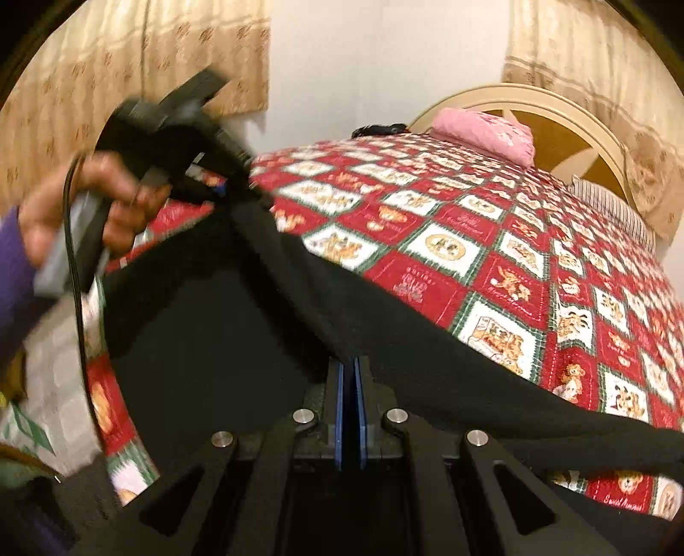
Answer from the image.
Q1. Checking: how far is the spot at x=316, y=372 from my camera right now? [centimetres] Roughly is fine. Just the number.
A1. 14

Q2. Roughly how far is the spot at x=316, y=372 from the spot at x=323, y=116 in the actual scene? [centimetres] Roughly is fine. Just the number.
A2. 200

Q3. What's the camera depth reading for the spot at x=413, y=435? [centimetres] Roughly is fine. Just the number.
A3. 7

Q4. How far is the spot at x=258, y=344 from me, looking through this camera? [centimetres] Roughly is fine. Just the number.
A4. 15

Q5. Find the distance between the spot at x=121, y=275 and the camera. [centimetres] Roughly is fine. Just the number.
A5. 17

